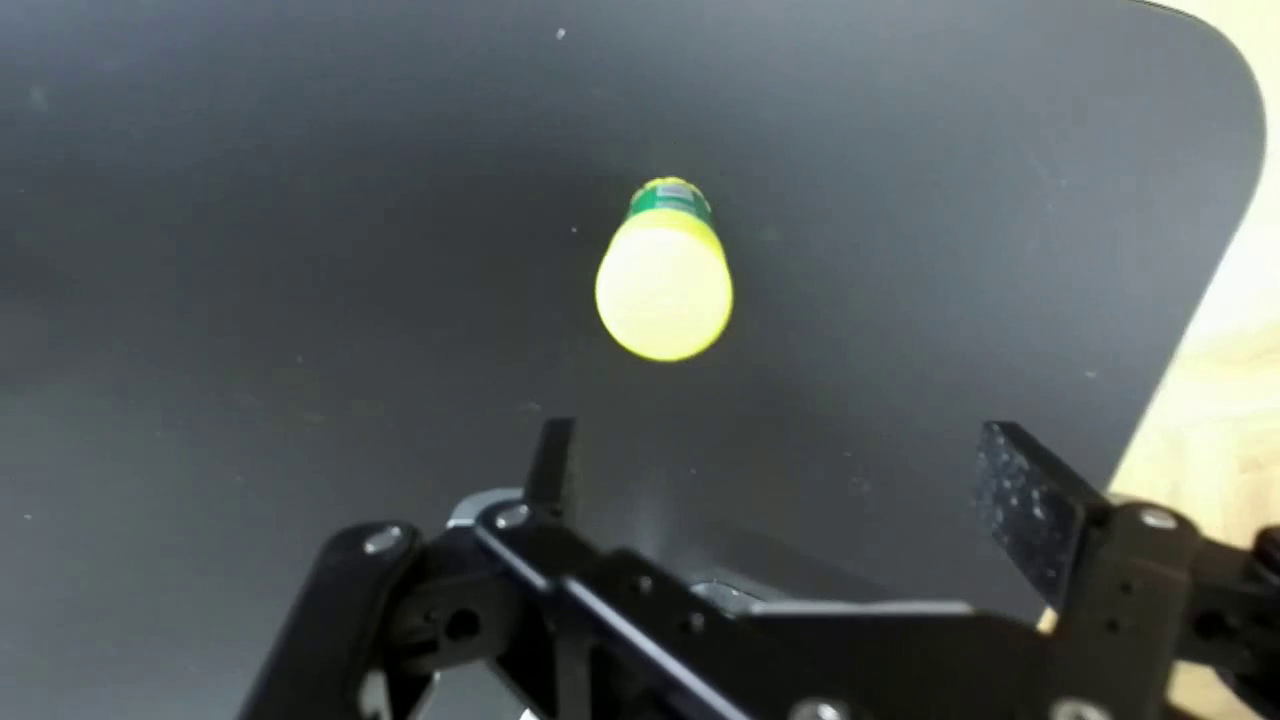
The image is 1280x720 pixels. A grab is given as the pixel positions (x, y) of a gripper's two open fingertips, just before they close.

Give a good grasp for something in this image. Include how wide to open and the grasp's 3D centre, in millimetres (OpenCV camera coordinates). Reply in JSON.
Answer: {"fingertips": [[568, 263], [763, 271]], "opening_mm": 52, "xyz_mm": [6, -26, 196]}

